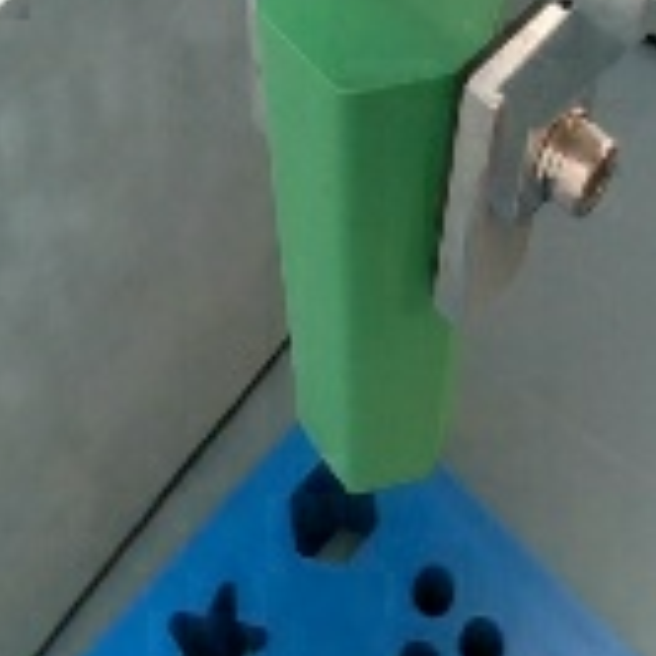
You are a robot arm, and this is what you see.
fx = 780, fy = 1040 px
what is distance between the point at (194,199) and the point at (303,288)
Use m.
about 0.300 metres

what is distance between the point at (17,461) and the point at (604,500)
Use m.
about 0.297 metres

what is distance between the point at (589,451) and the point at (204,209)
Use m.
about 0.234 metres

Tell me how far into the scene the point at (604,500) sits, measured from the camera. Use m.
about 0.386 metres

